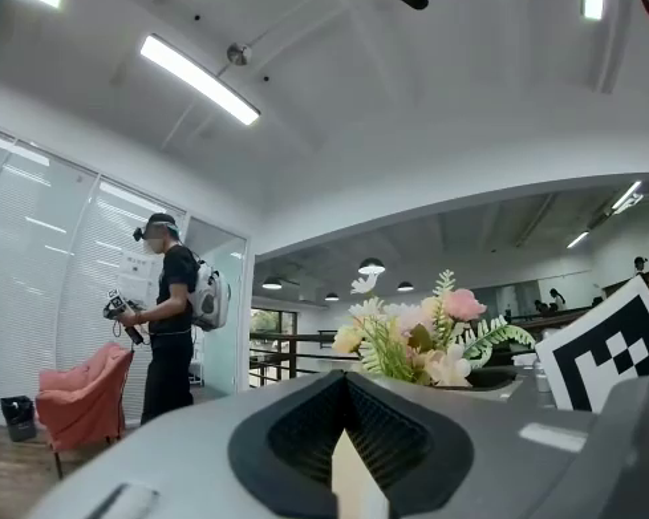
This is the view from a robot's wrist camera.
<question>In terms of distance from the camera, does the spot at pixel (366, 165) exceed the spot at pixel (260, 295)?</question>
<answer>No</answer>
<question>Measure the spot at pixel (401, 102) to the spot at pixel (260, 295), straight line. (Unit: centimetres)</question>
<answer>583 cm</answer>
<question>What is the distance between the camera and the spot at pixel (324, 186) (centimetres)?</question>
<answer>268 cm</answer>
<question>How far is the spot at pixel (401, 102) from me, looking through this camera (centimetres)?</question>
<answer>223 cm</answer>
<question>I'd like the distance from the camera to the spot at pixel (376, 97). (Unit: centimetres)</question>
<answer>222 cm</answer>
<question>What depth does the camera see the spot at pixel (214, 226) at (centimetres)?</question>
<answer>259 cm</answer>
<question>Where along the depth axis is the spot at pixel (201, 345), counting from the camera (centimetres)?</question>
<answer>287 cm</answer>
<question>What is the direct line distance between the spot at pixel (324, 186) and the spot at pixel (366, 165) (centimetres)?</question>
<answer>64 cm</answer>
